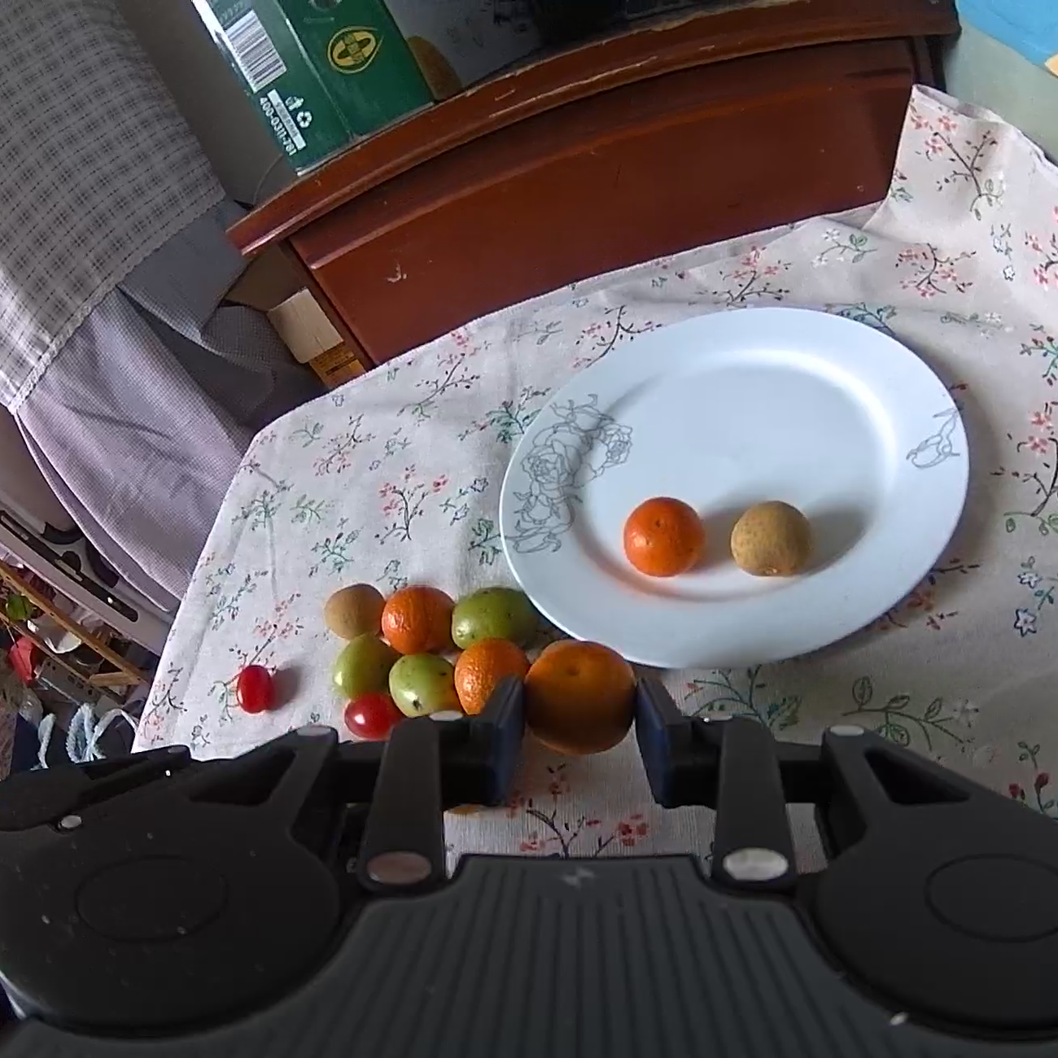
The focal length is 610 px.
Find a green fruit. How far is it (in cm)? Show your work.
Pixel: (491, 611)
Endpoints: (452, 619), (538, 615)
Size in pixels = √((538 - 452)² + (619 - 615)²) = 86 px
Actual size ≈ 3.4 cm
Distance = focal length × actual size / size in pixels = 610 × 3.4 / 86 = 24.1 cm
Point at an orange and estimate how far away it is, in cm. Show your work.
Pixel: (663, 531)
Endpoints: (623, 537), (704, 537)
Size in pixels = 704 - 623 = 81 px
Actual size ≈ 3.0 cm
Distance = focal length × actual size / size in pixels = 610 × 3.0 / 81 = 22.6 cm
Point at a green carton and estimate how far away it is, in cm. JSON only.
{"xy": [329, 72], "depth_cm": 24.9}
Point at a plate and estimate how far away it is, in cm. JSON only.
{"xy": [727, 413], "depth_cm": 27.2}
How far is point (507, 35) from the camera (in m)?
0.37
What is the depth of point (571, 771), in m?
0.20
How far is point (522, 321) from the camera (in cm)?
38.6
